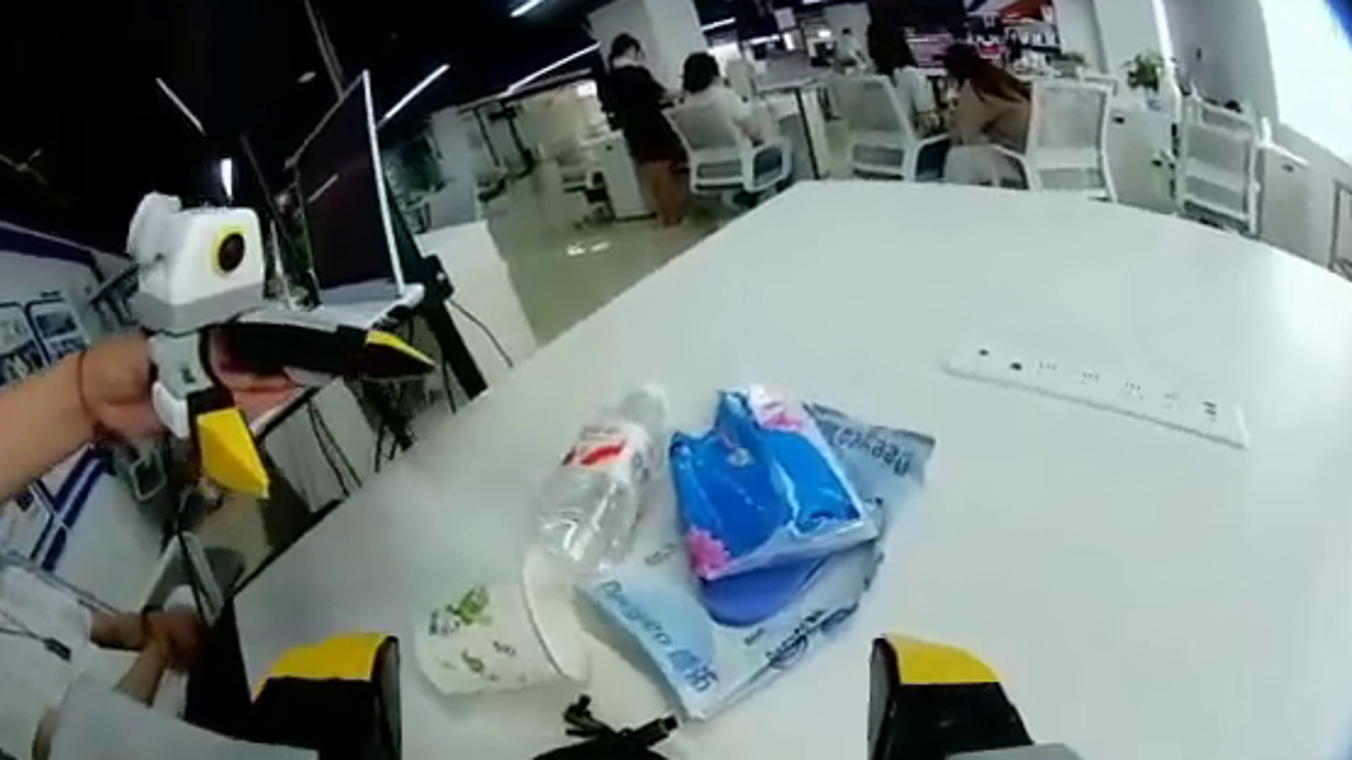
- Compared with panning left, does panning the camera right carry less or more chance of the white power strip blocking the middle of the view?
- More
- A cursor meant for the white power strip was placed on the blue pack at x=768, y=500 by mistake. Which direction, as seen in this photo, corrects it: right or left?
- Right
- After a left-right flip of the image, is the blue pack to the right or left of the cup?
- Left
